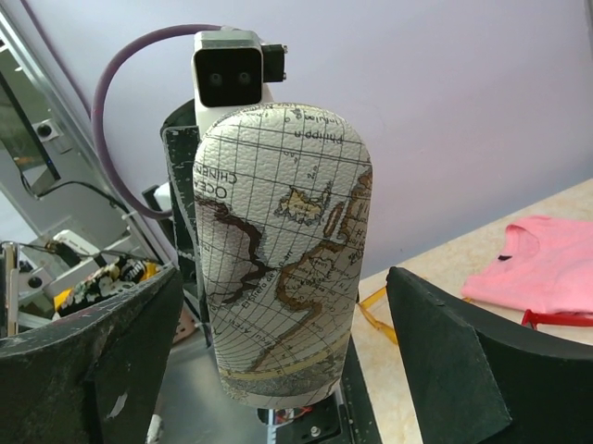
measured depth of pixel x=62, y=176: 72.1 centimetres
camera proximity pixel x=451, y=284 vs pixel x=416, y=261: Pixel x=451, y=284
pixel x=171, y=313-to-pixel x=496, y=141 depth gap: 64.8 centimetres
pixel x=231, y=130 camera distance: 10.8 centimetres
